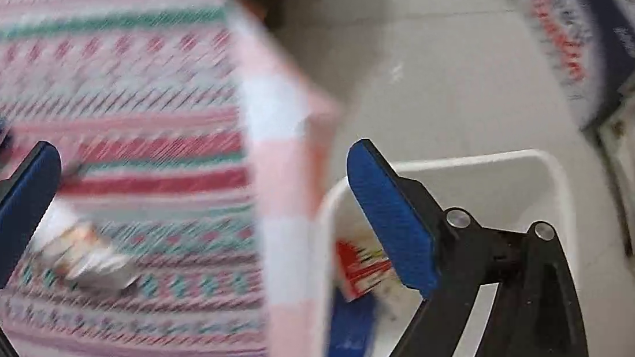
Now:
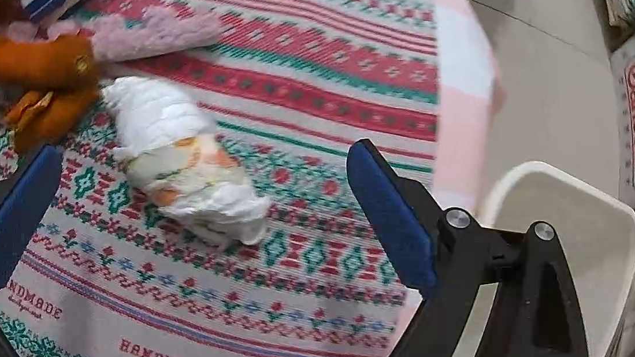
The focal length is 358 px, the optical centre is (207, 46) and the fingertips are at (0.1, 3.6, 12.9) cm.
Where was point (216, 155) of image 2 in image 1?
[87, 236]
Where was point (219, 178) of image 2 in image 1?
[90, 249]
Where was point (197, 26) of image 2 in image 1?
[66, 156]
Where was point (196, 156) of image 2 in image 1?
[75, 239]
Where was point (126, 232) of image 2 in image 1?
[61, 297]
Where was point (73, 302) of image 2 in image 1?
[45, 352]
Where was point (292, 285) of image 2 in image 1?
[171, 308]
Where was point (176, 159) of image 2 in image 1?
[64, 244]
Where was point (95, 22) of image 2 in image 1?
[5, 169]
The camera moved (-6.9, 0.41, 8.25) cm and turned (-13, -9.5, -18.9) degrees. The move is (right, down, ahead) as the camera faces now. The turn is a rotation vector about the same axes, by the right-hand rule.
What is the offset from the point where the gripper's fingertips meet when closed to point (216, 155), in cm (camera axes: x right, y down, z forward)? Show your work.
Match in image 1: (87, 236)
Lens distortion: too large to triangulate
Depth by eye ≈ 13.1 cm
Right of the camera = (x − centre x) × depth / focal length = (216 − 207) × 13.1 / 358 = 0.3 cm
Down from the camera = (y − centre y) × depth / focal length = (155 − 46) × 13.1 / 358 = 4.0 cm
From the fingertips = (right, down, depth) − fingertips = (0.3, 4.0, 13.1) − (0.1, 3.6, 12.9) = (0.2, 0.4, 0.2) cm
If I closed now, would that point be between the fingertips? yes
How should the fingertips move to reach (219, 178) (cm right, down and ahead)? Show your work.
Match in image 1: (90, 249)
Lens distortion: too large to triangulate
Depth by eye ≈ 12.4 cm
Right of the camera ≈ 0.4 cm
Down from the camera ≈ 4.8 cm
From the fingertips = (right, down, depth) − fingertips = (0.4, 4.8, 12.4) − (0.1, 3.6, 12.9) = (0.3, 1.2, -0.5) cm
If I closed now, would that point be between the fingertips? yes
